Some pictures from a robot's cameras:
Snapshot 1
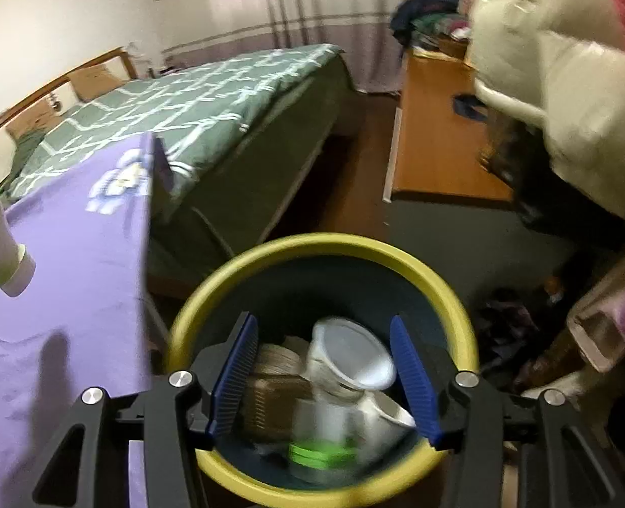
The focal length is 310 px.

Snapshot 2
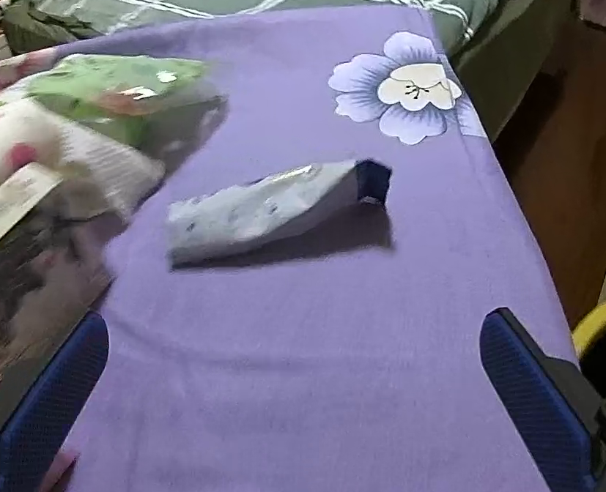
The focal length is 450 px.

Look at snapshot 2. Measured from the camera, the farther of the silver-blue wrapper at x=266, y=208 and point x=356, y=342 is the silver-blue wrapper at x=266, y=208.
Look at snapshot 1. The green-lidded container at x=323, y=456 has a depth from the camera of 21 cm.
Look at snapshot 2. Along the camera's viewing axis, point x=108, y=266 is 22 cm out.
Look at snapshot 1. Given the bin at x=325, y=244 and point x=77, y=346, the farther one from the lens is the bin at x=325, y=244.
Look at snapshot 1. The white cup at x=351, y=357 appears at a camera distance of 29 cm.
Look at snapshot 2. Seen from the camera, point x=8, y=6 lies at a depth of 153 cm.
